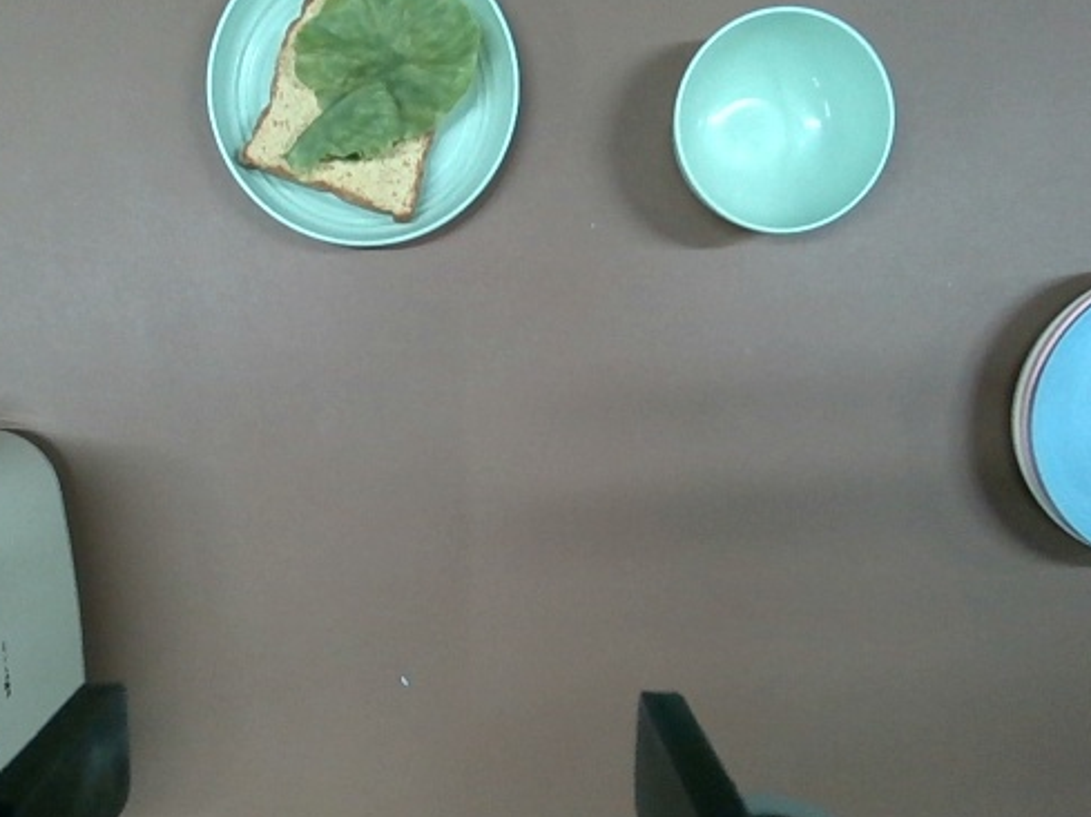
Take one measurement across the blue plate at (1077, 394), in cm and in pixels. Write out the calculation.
Physical span: about 16.0 cm
Endpoints: (1077, 298), (1077, 539)
Span in the image = 539 - 298 = 241 px
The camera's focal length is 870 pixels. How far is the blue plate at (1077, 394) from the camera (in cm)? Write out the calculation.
Depth = focal length * physical span / span in the image = 870 * 16.0 / 241 = 57.8 cm
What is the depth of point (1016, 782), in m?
0.62
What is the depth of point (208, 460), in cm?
59.7
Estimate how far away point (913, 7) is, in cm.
57.0
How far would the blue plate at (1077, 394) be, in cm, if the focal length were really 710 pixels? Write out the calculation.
Depth = focal length * physical span / span in the image = 710 * 16.0 / 241 = 47.1 cm
